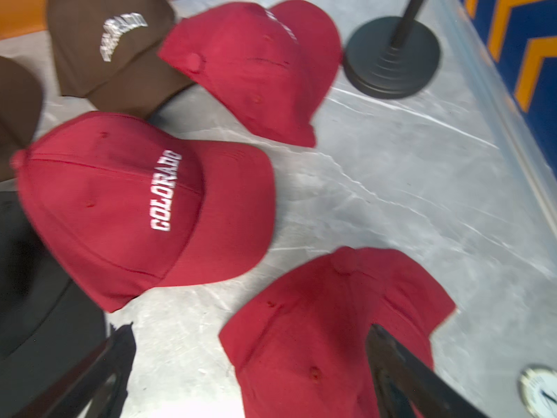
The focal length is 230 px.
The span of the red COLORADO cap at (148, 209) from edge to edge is twenty-three centimetres.
